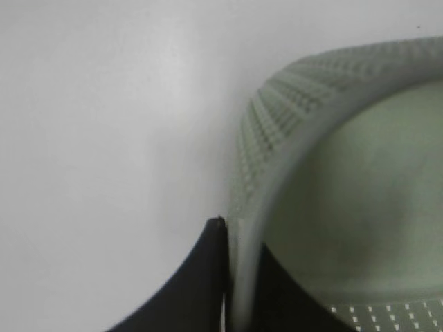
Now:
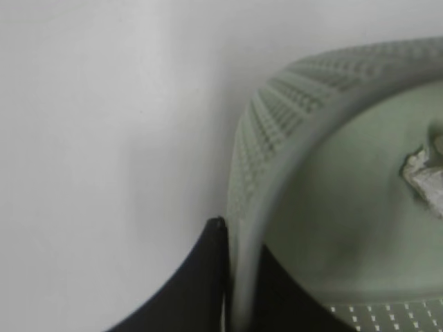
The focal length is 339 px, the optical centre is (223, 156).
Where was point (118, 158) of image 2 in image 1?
[141, 187]
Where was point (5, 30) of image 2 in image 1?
[57, 91]
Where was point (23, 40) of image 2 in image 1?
[70, 98]
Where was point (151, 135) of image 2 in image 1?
[168, 169]
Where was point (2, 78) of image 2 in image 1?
[53, 127]
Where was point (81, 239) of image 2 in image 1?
[110, 256]
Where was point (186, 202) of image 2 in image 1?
[197, 223]
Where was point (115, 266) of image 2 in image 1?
[138, 279]
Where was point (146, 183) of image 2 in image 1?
[164, 208]
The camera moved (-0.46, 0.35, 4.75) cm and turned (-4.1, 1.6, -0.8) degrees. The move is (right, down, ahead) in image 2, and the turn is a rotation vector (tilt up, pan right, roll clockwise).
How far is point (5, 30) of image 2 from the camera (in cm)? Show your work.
In image 1: (57, 91)
Lens distortion: small
Without the rotation = (57, 91) rotated by (4.1, -1.6, 0.8) degrees = (43, 62)
Parallax in x = 43 - 5 = 38 px
Pixels from centre = 43 - 223 = -180 px
Depth = (focal length * move right - pixels from centre * move ahead) / parallax = (339 * (-0.46) - (-180) * 4.75) / 38 = (-155.94 - (-855)) / 38 = 699.06 / 38 = 18.4 cm
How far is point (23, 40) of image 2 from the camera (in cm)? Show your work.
In image 1: (70, 98)
Lens distortion: small
Without the rotation = (70, 98) rotated by (4.1, -1.6, 0.8) degrees = (57, 69)
Parallax in x = 57 - 23 = 34 px
Pixels from centre = 57 - 223 = -166 px
Depth = (focal length * move right - pixels from centre * move ahead) / parallax = (339 * (-0.46) - (-166) * 4.75) / 34 = (-155.94 - (-788.5)) / 34 = 632.56 / 34 = 18.6 cm
